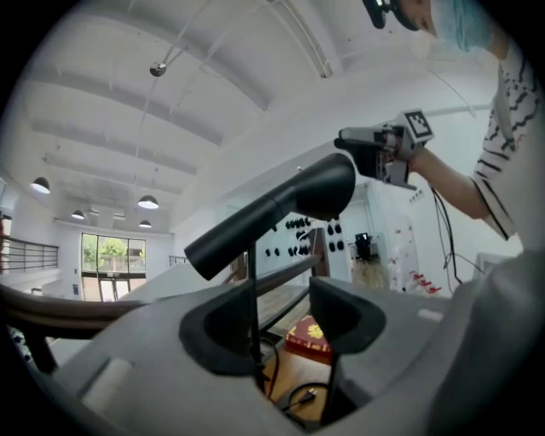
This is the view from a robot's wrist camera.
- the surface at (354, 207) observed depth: 433.5 centimetres
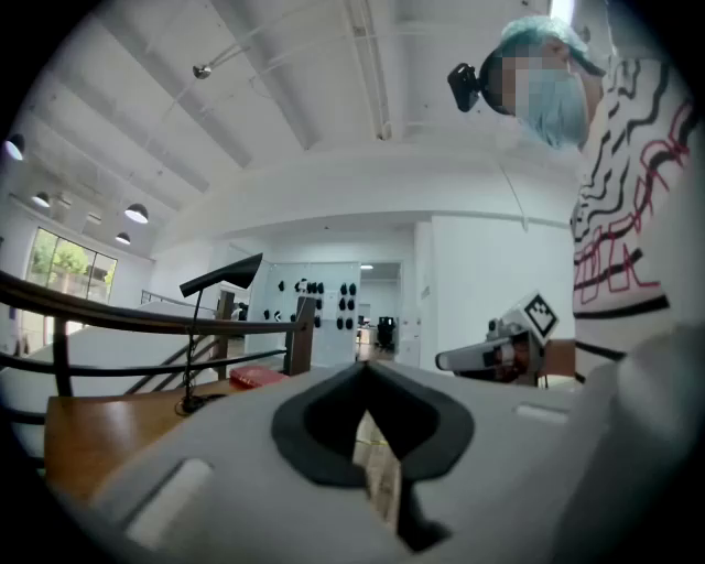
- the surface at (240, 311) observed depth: 425.2 centimetres
